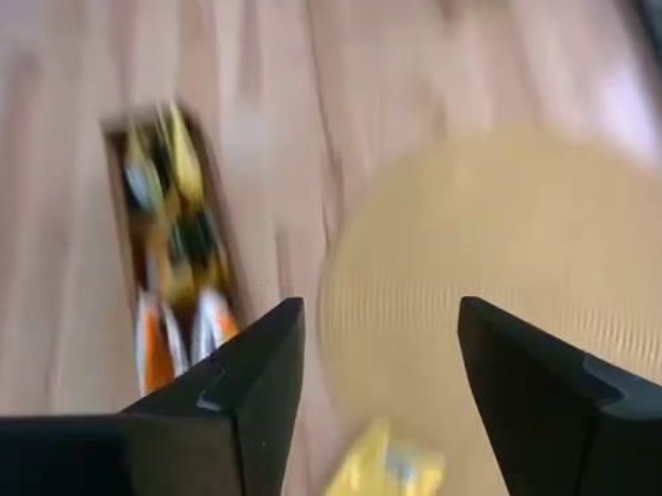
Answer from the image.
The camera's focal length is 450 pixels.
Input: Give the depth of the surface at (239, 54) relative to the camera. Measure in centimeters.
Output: 47 cm
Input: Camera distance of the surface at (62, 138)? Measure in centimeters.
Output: 44 cm
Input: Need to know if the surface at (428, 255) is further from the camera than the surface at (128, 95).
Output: no
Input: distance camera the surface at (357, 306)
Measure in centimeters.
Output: 37 cm
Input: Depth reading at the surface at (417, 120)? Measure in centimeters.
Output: 44 cm
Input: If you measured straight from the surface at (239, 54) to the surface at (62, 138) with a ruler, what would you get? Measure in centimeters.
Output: 19 cm
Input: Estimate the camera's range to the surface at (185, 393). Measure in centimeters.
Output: 6 cm
